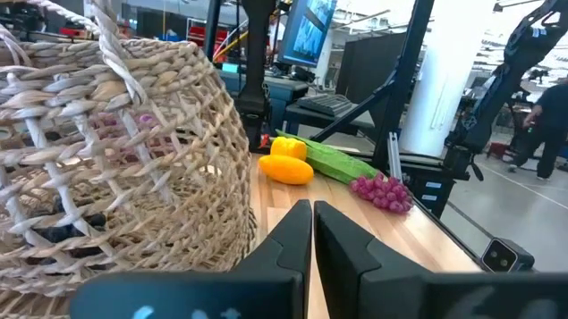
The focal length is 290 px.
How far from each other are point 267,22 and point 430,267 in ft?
1.712

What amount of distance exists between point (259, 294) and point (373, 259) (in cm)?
3.6

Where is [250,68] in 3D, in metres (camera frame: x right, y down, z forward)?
(-0.073, -0.201, 0.640)

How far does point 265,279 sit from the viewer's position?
0.034 metres

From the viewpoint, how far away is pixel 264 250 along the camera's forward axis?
6.7 cm

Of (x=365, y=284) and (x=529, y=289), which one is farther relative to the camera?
(x=365, y=284)

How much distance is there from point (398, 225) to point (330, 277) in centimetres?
38.1

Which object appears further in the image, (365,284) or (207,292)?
(365,284)

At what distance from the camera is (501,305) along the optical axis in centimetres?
3.5

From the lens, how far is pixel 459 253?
1.253 ft

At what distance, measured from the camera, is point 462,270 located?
0.352 meters

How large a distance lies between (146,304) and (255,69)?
2.114 feet

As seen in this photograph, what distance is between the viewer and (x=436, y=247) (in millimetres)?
385

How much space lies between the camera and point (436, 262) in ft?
1.174

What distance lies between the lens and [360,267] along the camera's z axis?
60mm

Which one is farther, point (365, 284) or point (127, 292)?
point (365, 284)

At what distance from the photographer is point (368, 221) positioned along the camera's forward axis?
0.420 meters

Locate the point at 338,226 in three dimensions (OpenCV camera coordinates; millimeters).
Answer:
(15, 19, 82)

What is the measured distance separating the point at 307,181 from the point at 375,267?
44.2 cm

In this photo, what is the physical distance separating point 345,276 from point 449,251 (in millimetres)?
389

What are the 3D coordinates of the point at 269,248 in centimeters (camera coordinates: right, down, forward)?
(-0.3, 2.1, 6.7)
